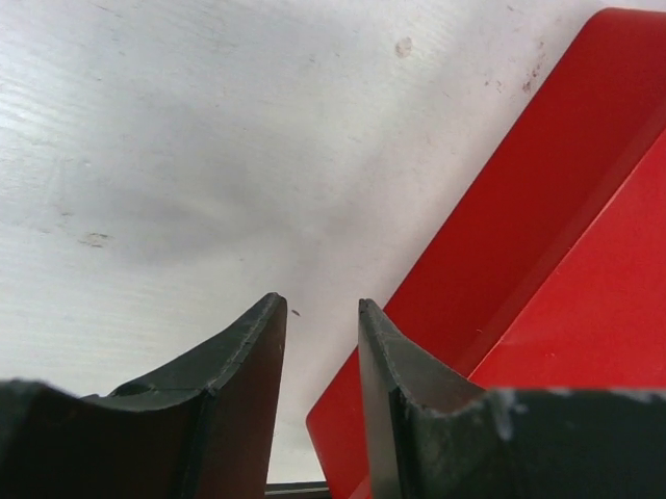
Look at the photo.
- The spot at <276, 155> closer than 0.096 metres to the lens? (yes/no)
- no
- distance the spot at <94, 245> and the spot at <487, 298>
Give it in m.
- approx. 0.142 metres
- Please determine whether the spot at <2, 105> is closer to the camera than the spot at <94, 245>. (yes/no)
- yes
